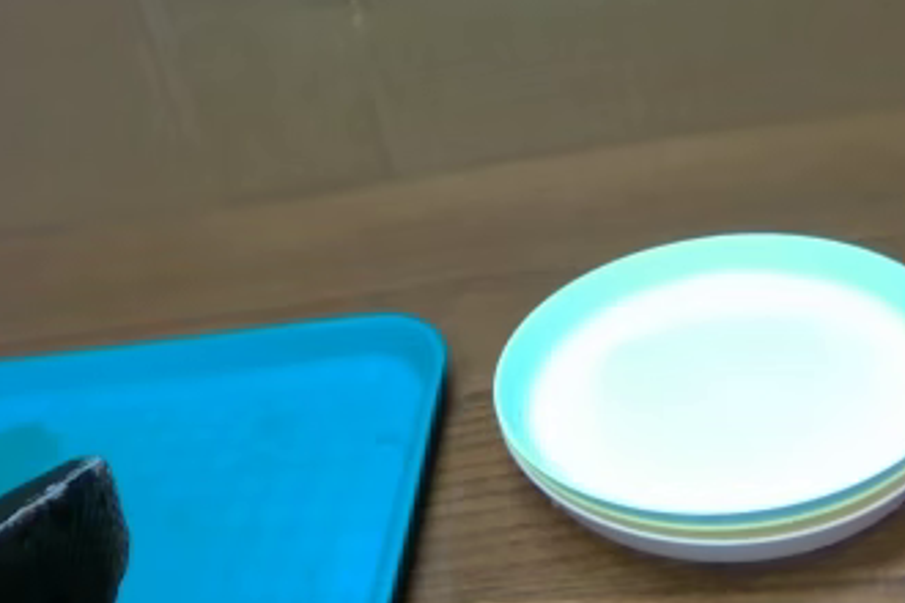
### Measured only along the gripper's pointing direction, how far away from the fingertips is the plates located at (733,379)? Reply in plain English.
In the gripper's forward direction, the gap from the tips to the plates located at (733,379) measures 9.1 inches.

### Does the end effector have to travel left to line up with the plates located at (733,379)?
No.

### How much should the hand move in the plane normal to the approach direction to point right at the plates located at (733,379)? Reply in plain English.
Aligning the claw with the plates located at (733,379) in the gripper frame takes 3.1 inches to the right and 6.2 inches down.

